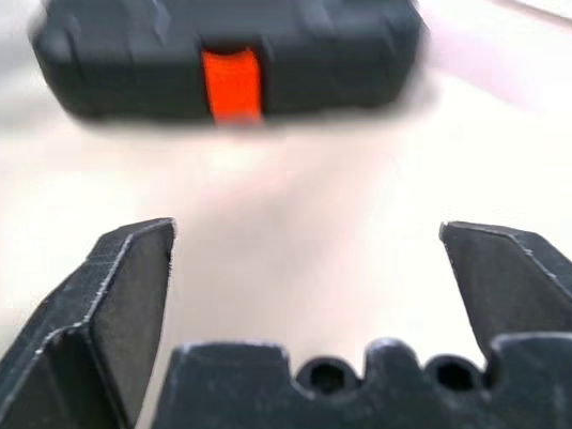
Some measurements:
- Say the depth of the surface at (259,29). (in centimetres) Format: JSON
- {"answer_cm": 22.9}
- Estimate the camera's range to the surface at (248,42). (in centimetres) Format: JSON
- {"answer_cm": 22.8}
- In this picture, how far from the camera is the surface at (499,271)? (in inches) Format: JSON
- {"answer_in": 3.2}
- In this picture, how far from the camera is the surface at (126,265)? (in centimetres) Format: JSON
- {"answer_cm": 7.1}
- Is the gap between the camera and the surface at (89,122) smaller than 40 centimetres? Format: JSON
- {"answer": true}
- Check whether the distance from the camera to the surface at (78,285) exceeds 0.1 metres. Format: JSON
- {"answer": false}
